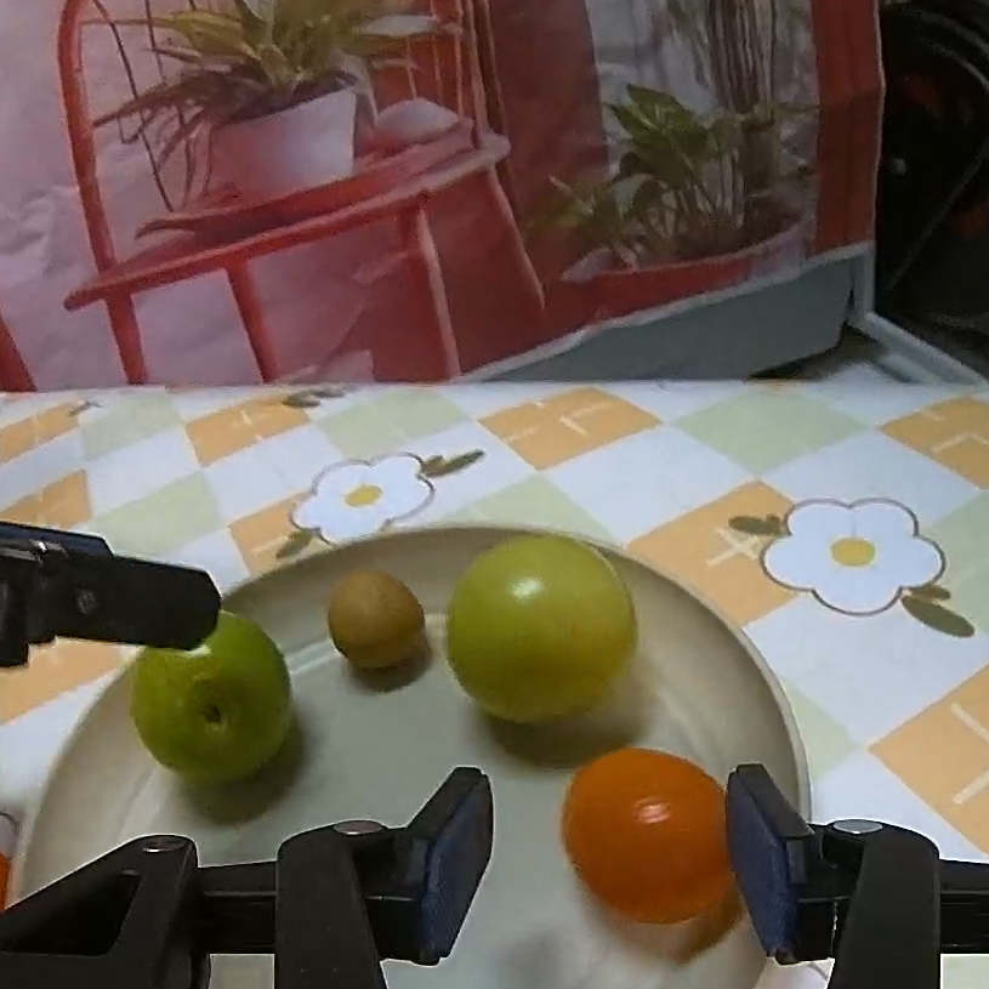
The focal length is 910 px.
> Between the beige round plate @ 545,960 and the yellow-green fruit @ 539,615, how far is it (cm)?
It comes to 7.8 cm.
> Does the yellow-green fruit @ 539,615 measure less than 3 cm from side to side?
no
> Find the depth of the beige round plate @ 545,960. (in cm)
It's 18.5 cm away.
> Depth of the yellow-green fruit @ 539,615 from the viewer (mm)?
It's about 207 mm away.
